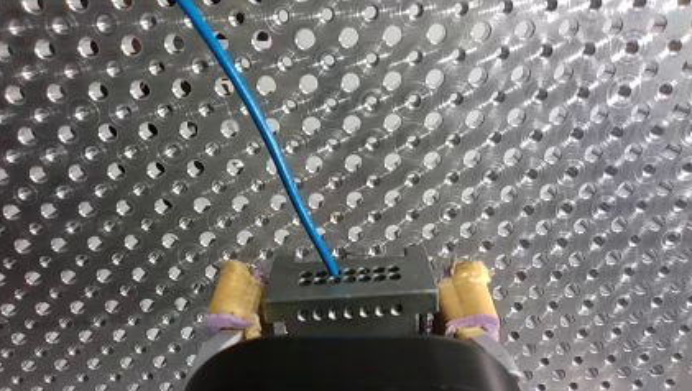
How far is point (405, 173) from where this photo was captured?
26.8 cm

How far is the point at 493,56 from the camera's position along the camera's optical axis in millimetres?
247

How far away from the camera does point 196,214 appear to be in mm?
269

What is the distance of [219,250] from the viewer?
0.911ft

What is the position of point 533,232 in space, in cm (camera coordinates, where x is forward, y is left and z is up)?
(28.3, -10.7, -2.1)

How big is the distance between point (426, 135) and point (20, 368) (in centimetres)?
28.3

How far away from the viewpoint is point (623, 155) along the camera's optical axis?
26.8 cm

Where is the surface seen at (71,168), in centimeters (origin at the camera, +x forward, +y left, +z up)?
(26.1, 14.4, 1.4)

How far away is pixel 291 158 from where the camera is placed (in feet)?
0.861

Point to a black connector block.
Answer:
[346, 289]

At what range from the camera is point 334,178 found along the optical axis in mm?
273

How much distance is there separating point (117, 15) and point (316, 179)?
0.122 meters

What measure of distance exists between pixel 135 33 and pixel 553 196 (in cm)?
23.0

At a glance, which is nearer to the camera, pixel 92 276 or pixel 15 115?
pixel 15 115

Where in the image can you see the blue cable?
(276, 153)

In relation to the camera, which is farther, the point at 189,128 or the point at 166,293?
the point at 166,293

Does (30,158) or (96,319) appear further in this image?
(96,319)

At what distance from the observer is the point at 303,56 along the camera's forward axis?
0.243m

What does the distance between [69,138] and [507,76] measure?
224 millimetres
